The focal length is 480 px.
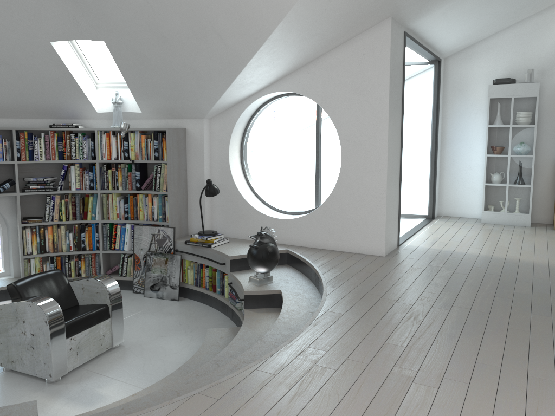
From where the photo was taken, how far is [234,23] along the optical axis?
13.6 ft

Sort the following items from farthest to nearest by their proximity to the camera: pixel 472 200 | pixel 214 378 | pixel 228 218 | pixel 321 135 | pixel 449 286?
pixel 321 135
pixel 472 200
pixel 228 218
pixel 449 286
pixel 214 378

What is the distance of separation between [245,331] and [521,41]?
19.1 feet

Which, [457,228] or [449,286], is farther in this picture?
[457,228]

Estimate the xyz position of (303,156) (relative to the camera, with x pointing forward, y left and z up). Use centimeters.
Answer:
(2576, -141, 200)

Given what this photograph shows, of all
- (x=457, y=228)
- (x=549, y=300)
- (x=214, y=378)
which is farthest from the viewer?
(x=457, y=228)

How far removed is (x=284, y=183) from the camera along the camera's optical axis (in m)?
26.0

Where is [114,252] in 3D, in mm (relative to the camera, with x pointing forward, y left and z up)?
(6076, 2067, -741)

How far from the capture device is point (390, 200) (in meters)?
5.16

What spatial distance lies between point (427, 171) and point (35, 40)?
85.8 feet

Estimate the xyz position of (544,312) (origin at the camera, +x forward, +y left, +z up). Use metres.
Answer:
(3.48, -1.93, -0.86)

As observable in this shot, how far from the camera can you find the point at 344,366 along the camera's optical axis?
266 cm

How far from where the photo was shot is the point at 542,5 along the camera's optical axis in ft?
21.3

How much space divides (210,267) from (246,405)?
3.32 m

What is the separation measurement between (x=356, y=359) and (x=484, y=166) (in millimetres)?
5097

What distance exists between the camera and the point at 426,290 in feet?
13.0

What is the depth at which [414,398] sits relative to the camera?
91.9 inches

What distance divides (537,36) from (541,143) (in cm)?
151

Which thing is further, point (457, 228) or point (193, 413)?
point (457, 228)

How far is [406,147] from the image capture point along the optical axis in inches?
1127

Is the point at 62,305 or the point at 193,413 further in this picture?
the point at 62,305

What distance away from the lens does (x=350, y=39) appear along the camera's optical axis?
5.01 m

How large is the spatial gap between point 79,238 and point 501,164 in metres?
25.9
